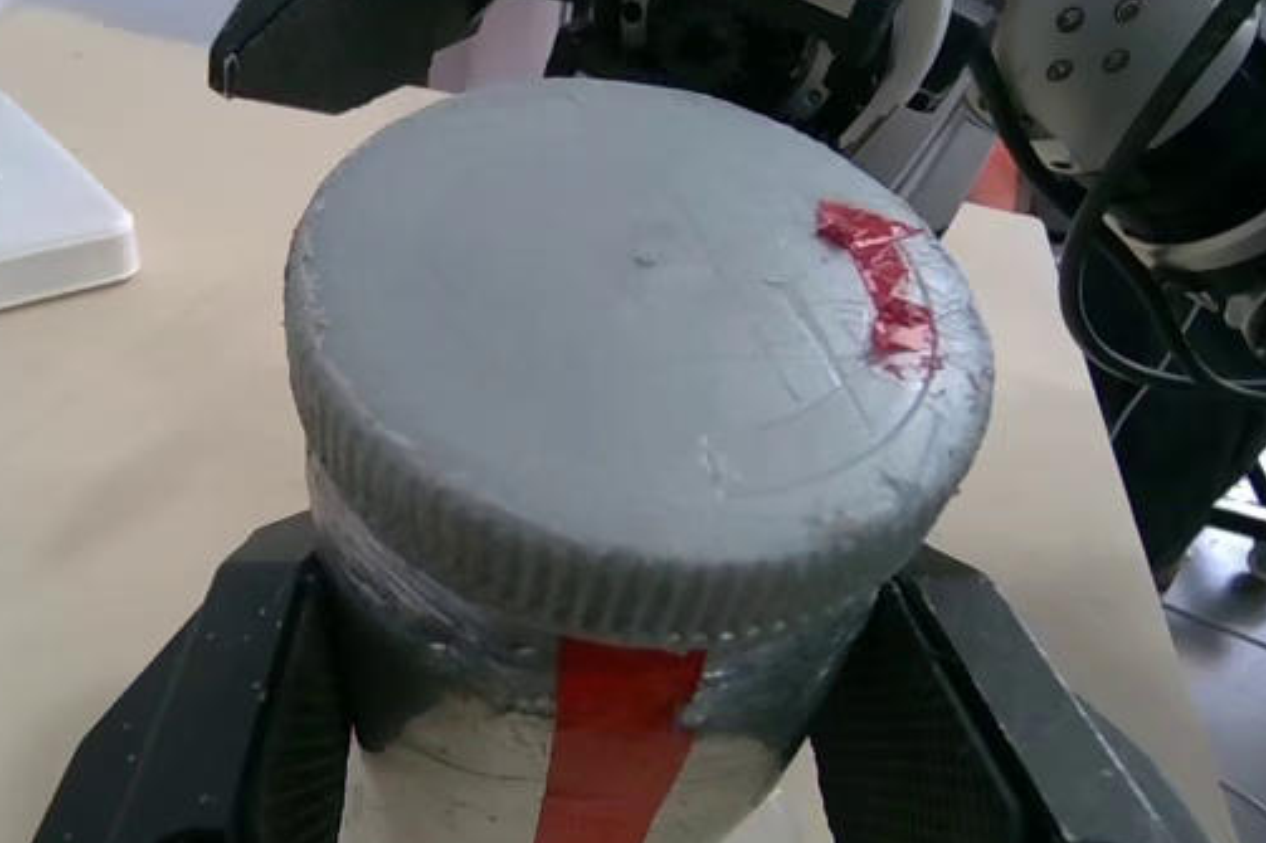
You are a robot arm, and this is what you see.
### Does the grey lid have a width larger than 20 mm?
Yes.

### Distance of the grey lid from the lens? Give it in mm. No need to be exact. Number only.
62

